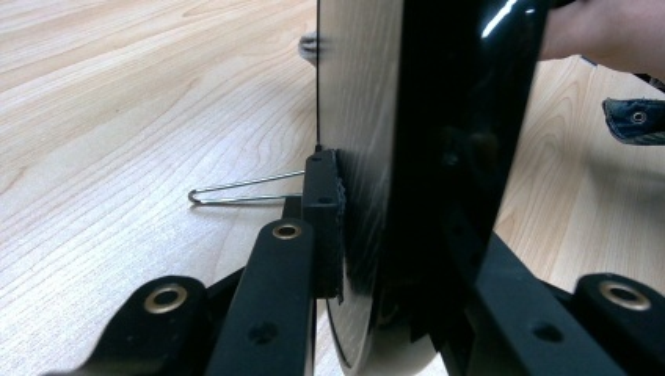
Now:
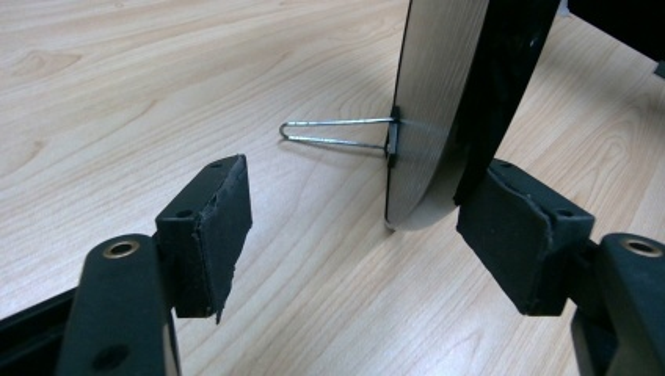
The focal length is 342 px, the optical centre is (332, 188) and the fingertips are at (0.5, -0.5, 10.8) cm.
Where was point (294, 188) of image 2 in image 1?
[207, 259]
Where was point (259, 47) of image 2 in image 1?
[159, 77]
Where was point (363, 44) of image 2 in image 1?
[284, 58]
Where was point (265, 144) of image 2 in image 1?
[171, 207]
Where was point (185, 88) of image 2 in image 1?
[66, 144]
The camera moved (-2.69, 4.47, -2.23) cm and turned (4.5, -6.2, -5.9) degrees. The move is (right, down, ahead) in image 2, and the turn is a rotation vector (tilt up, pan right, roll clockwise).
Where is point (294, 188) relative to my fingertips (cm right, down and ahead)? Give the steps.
Match in image 1: (207, 259)
Lens distortion: small
Corrected for the turn = (207, 259) rotated by (-4.5, 6.2, 5.9) degrees = (238, 273)
Disparity in y = 273 - 188 = 85 px
Pixels from centre = 273 - 188 = 85 px
Depth = (focal length × move down - pixels from centre × move ahead) / disparity = (342 × 4.47 - 85 × (-2.23)) / 85 = (1528.74 - (-189.55)) / 85 = 1718.29 / 85 = 20.2 cm
Right of the camera = (x - centre x) × depth / focal length = (294 - 332) × 20.2 / 342 = -2.2 cm
Down from the camera = (y - centre y) × depth / focal length = (188 - 188) × 20.2 / 342 = 0.0 cm
From the fingertips = (right, down, depth) - fingertips = (-2.2, 0.0, 20.2) - (0.5, -0.5, 10.8) = (-2.7, 0.5, 9.4) cm
Between the fingers? no
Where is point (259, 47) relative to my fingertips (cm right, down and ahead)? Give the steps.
Match in image 1: (159, 77)
Lens distortion: small
Corrected for the turn = (159, 77) rotated by (-4.5, 6.2, 5.9) degrees = (216, 96)
Disparity in y = 96 - 47 = 49 px
Pixels from centre = 96 - 188 = -92 px
Depth = (focal length × move down - pixels from centre × move ahead) / disparity = (342 × 4.47 - (-92) × (-2.23)) / 49 = (1528.74 - 205.16) / 49 = 1323.58 / 49 = 27.0 cm
Right of the camera = (x - centre x) × depth / focal length = (259 - 332) × 27.0 / 342 = -5.8 cm
Down from the camera = (y - centre y) × depth / focal length = (47 - 188) × 27.0 / 342 = -11.1 cm
From the fingertips = (right, down, depth) - fingertips = (-5.8, -11.1, 27.0) - (0.5, -0.5, 10.8) = (-6.3, -10.6, 16.2) cm
Between the fingers? no
